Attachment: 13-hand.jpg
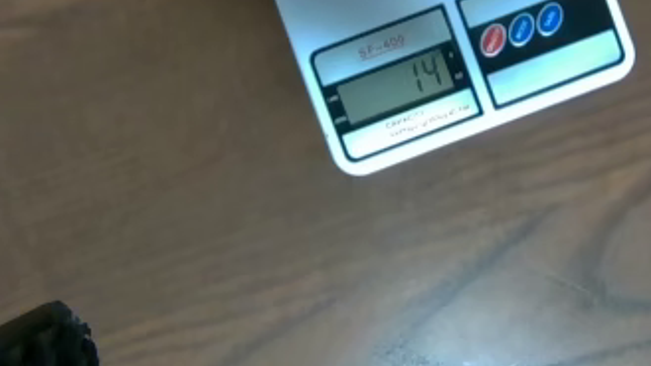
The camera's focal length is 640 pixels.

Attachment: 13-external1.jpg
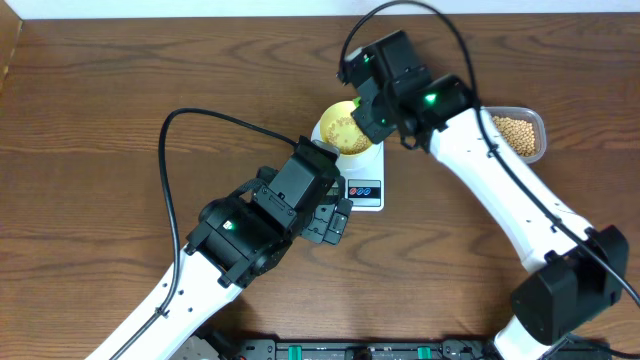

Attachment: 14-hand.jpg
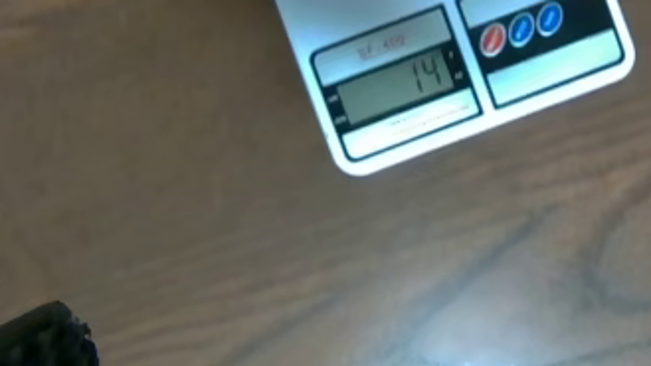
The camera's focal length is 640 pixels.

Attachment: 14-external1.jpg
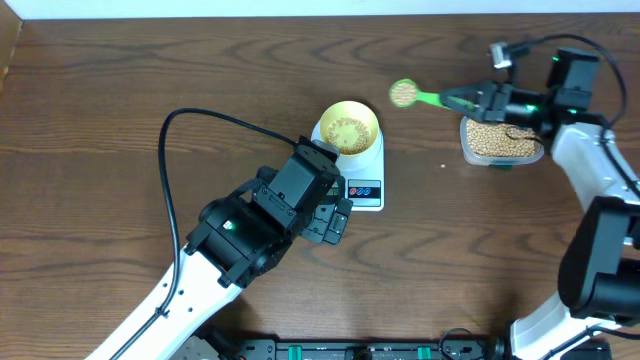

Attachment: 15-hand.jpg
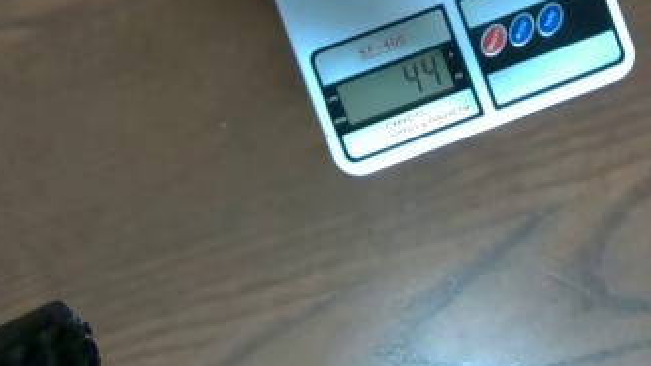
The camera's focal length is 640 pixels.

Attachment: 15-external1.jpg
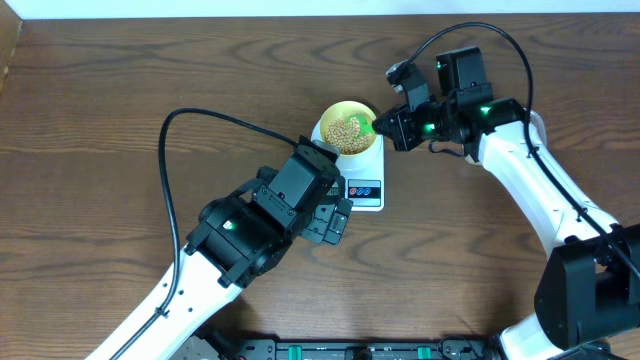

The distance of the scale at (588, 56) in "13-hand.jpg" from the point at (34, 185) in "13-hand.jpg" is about 28.0cm.
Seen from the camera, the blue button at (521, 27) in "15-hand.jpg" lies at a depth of 28.9cm.
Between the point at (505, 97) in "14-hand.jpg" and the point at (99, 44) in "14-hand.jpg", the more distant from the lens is the point at (99, 44) in "14-hand.jpg".
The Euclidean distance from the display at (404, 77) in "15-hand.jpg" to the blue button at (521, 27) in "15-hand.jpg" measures 6.0cm.
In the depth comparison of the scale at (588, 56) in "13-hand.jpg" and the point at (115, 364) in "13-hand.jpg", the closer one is the scale at (588, 56) in "13-hand.jpg".
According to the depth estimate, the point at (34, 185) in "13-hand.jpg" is 34.1cm from the camera.
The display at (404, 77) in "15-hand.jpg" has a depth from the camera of 29.7cm.
